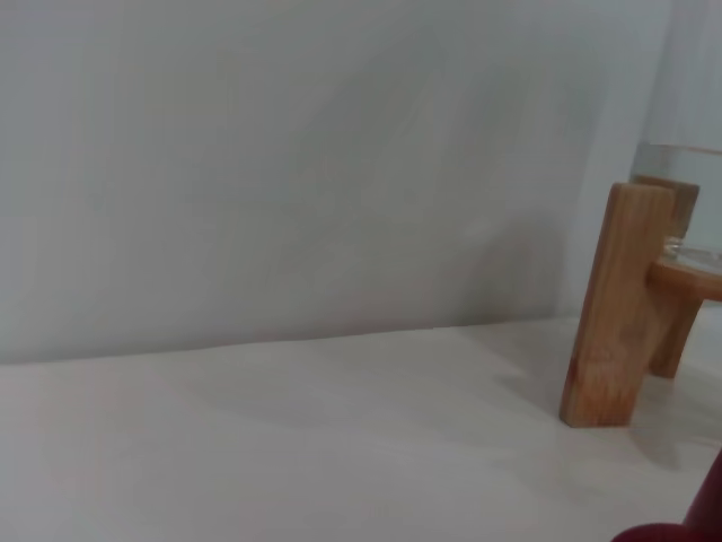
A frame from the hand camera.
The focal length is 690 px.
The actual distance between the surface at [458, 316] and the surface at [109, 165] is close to 30cm.
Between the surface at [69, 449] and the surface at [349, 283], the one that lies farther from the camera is the surface at [349, 283].
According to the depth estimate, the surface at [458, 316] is 56cm from the camera.
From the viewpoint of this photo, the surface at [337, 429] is 36cm away.
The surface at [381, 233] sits 50cm from the camera.
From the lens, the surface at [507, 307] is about 58cm away.
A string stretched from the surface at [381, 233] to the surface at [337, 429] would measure 18cm.
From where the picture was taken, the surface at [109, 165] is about 39cm away.
